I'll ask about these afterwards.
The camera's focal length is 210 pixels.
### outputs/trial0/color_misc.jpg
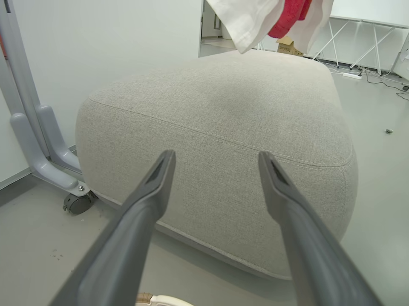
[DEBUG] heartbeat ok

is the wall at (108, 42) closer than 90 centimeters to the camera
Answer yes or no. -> Yes.
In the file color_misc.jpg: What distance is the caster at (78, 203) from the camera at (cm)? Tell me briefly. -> 55.1 centimeters or so.
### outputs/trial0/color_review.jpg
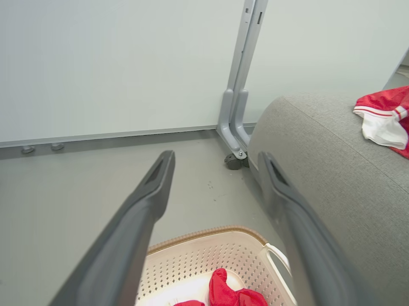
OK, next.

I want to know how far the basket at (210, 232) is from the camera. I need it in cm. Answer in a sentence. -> I'd estimate 40.3 centimeters.
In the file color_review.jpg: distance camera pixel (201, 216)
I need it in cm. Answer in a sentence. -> The camera is 60.2 centimeters from pixel (201, 216).
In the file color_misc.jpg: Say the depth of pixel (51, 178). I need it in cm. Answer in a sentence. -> It's 56.5 centimeters away.
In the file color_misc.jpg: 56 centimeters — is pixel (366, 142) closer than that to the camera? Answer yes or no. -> No.
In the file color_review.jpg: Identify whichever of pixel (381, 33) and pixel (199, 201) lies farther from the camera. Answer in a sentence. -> I think pixel (381, 33).
